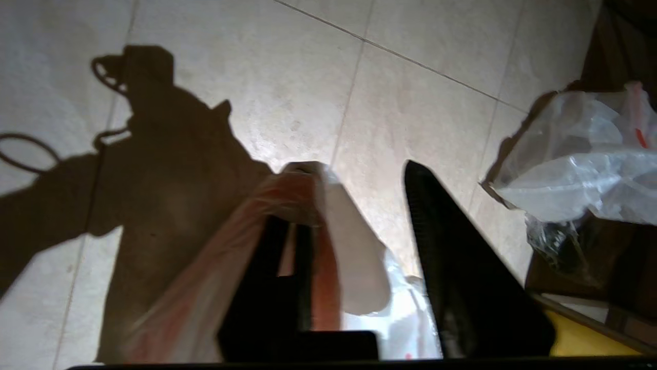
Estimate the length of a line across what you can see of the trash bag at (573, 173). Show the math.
Actual size ≈ 21.5 cm
Edges: (573, 91), (573, 219)
Size in the image = 219 - 91 = 128 px
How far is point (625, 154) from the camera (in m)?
0.443
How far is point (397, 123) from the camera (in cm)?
47.4
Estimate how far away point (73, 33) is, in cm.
30.7
